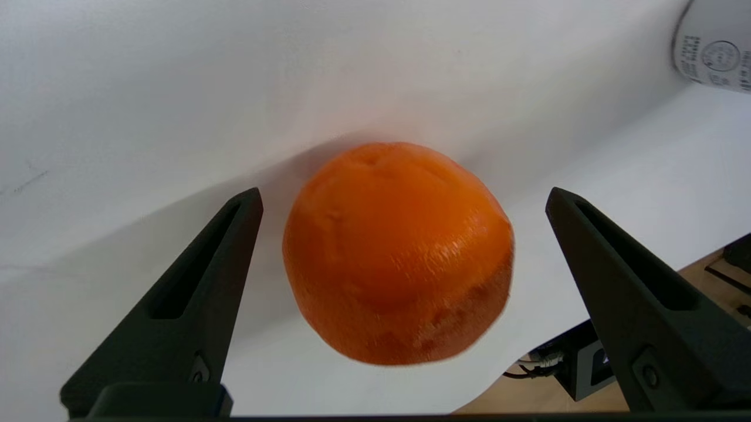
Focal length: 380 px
How wide should I open the fingers to get around the orange?
A. 40 millimeters B. 23 millimeters C. 70 millimeters D. 121 millimeters
C.

